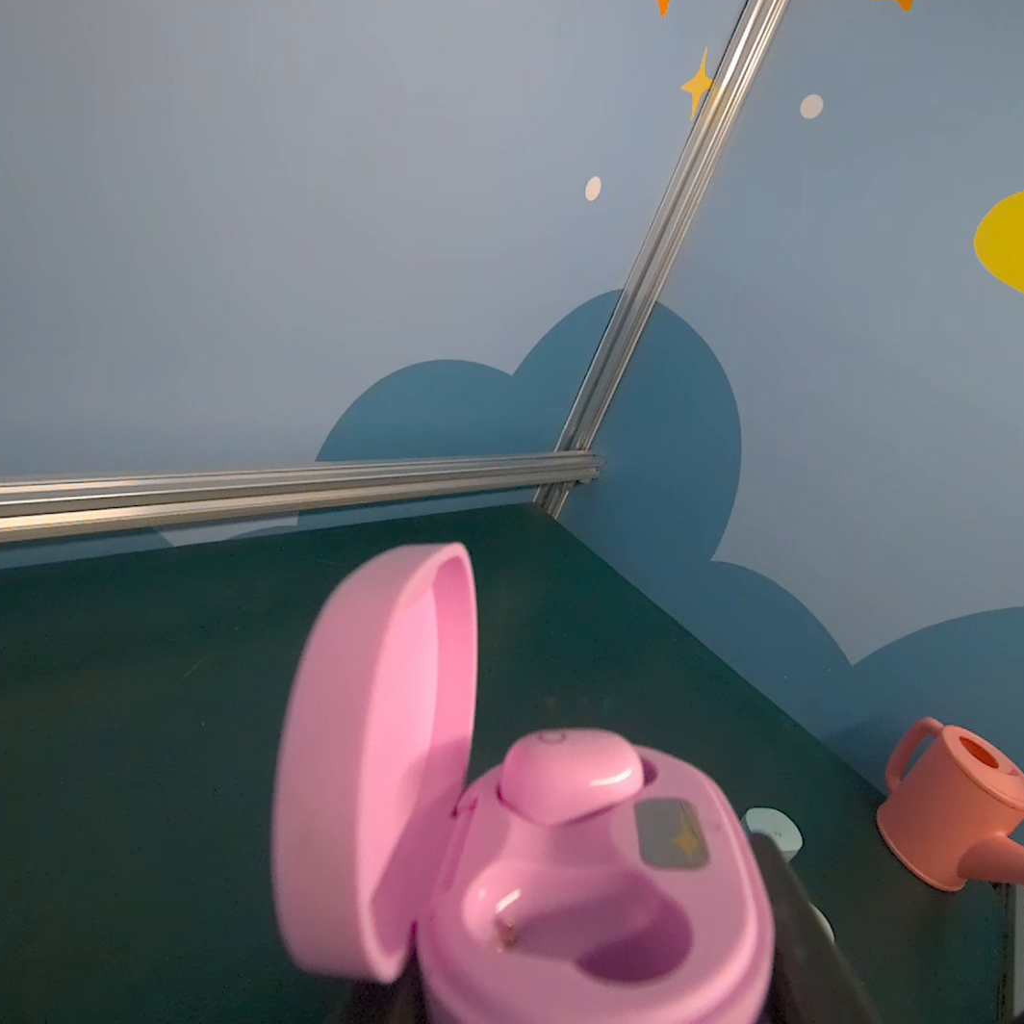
The horizontal direction the pink watering can located at (954,809) must move in the image to reach the seated earbud located at (569,773) is left.
Judged by distance to the camera, the seated earbud located at (569,773) versus the pink watering can located at (954,809) is closer.
